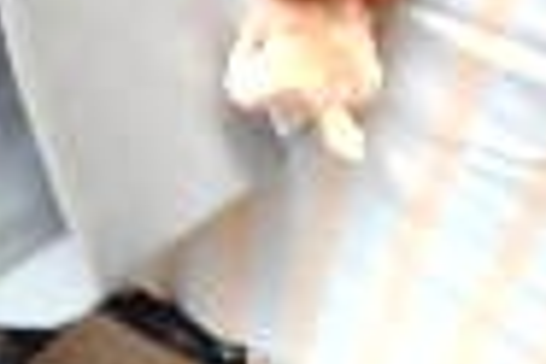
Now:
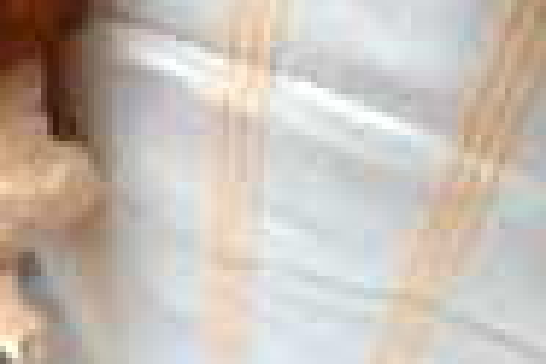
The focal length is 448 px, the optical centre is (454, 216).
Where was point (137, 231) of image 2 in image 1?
[389, 126]
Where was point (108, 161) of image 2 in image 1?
[391, 78]
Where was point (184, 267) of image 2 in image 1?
[414, 149]
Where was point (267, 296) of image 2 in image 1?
[463, 168]
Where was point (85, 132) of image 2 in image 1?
[385, 57]
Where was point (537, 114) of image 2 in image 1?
out of view
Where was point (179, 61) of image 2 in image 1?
[446, 27]
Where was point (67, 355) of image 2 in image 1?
[269, 241]
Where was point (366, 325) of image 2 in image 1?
[520, 188]
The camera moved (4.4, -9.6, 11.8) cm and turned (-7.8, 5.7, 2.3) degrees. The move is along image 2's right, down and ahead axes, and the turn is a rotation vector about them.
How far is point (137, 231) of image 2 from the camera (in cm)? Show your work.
In image 1: (389, 126)
Lens distortion: too large to triangulate
Estimated depth ≈ 14.1 cm
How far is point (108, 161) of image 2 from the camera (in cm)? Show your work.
In image 1: (391, 78)
Lens distortion: too large to triangulate
Estimated depth ≈ 12.5 cm
